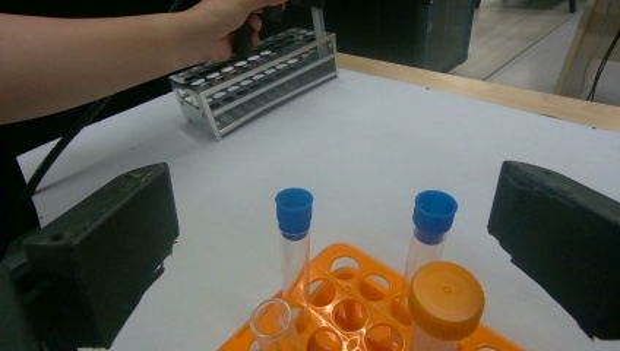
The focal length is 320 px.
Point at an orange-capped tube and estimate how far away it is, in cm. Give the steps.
Pixel: (446, 294)
Edges: (410, 306), (483, 306)
Apparent span = 483 - 410 = 73 px
Physical span ~ 2.0 cm
Distance from the camera = focal length * physical span / apparent span = 320 * 2.0 / 73 = 8.8 cm
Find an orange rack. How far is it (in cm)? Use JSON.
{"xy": [358, 321], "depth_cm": 17.7}
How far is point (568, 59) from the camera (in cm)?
127.8
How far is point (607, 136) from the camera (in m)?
0.331
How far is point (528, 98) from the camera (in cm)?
44.6
